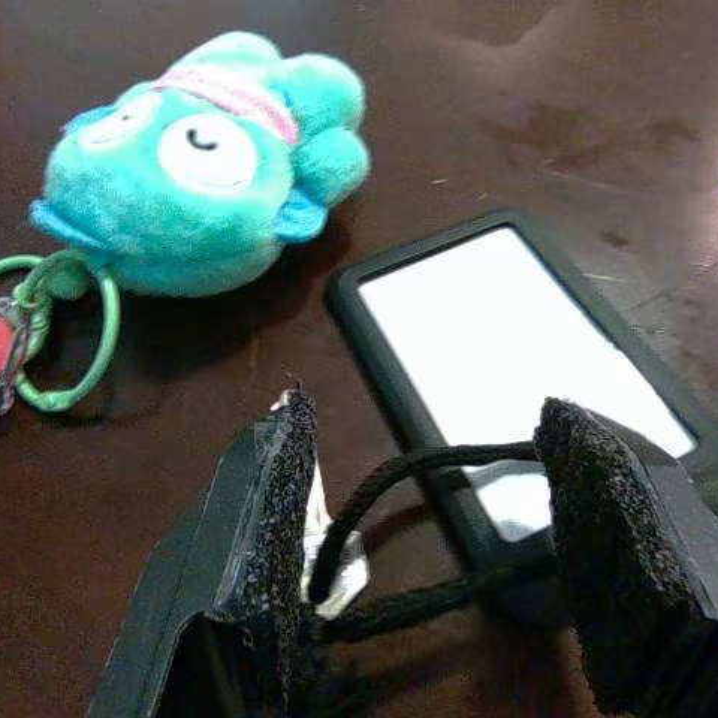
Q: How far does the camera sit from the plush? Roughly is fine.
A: 14 cm
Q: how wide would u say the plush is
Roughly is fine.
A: 6 cm
